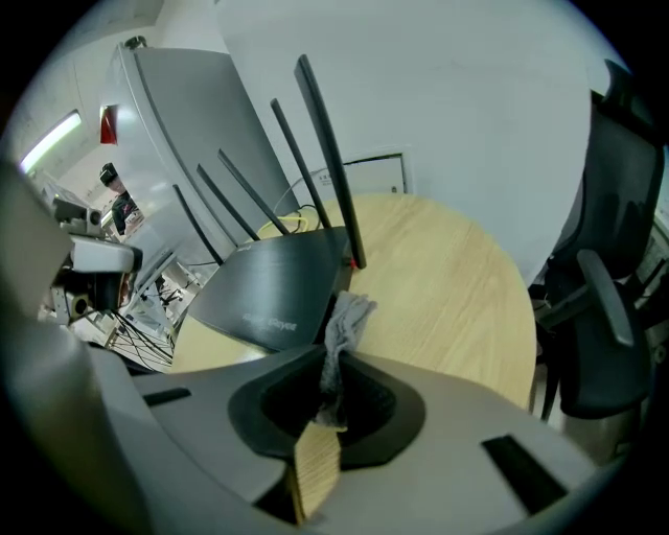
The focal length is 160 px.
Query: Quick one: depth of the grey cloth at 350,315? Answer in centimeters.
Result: About 11.8 centimeters.
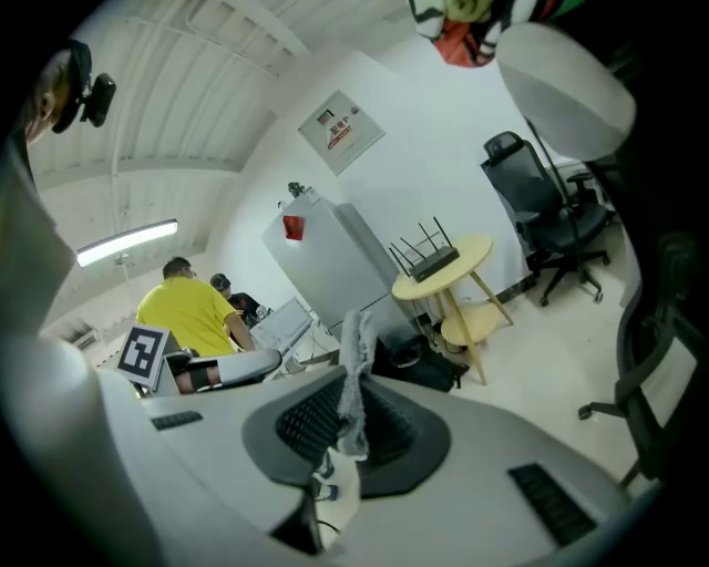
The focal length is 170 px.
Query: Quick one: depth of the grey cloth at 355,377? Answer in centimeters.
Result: About 9.7 centimeters.
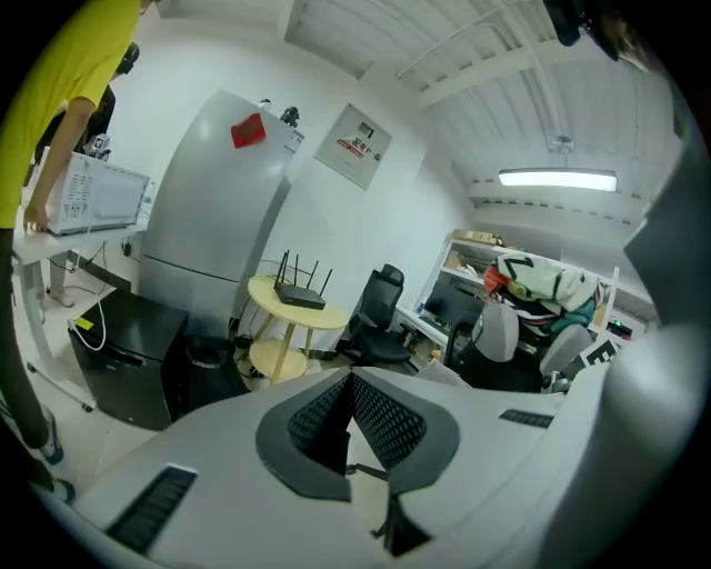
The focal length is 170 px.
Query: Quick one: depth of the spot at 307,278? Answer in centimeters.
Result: About 126.9 centimeters.
